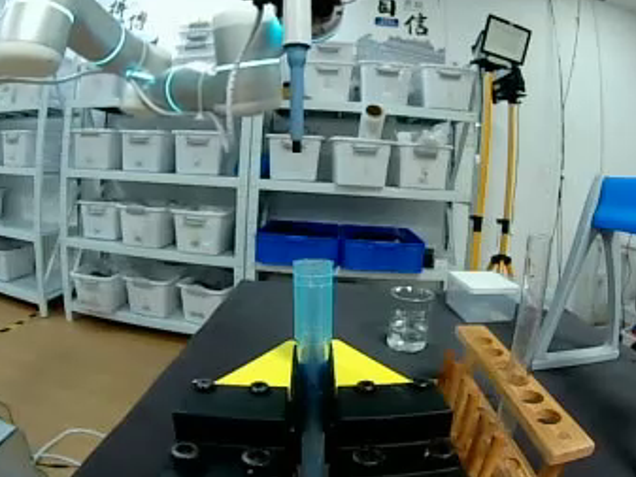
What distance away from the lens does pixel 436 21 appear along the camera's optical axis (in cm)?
229.8

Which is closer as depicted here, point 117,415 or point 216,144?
point 117,415

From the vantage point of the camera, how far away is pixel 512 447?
0.29 m

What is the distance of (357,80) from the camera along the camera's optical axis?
2023 millimetres

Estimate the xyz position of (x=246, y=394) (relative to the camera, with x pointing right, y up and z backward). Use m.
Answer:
(-0.017, -0.037, -0.088)

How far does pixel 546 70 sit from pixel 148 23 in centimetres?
288.9

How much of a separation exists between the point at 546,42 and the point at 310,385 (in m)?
3.07

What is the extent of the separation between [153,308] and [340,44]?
1.82m

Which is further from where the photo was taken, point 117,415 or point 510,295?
point 117,415

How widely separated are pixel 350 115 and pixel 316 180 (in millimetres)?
434

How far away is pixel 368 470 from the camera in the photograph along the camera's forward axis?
7.1 centimetres

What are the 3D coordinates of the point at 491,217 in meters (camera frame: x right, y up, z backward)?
(1.126, 0.119, -2.413)

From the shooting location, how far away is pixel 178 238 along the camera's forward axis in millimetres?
2045

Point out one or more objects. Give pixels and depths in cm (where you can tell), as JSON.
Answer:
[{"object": "slim blue tube", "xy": [314, 308], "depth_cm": 10.8}, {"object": "beaker", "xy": [410, 319]}, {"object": "rack", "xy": [565, 440], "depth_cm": 19.8}]

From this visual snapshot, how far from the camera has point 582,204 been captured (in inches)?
95.76

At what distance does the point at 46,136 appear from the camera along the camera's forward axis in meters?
2.12

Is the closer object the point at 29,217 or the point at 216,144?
the point at 216,144

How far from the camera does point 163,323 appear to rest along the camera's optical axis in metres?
2.13
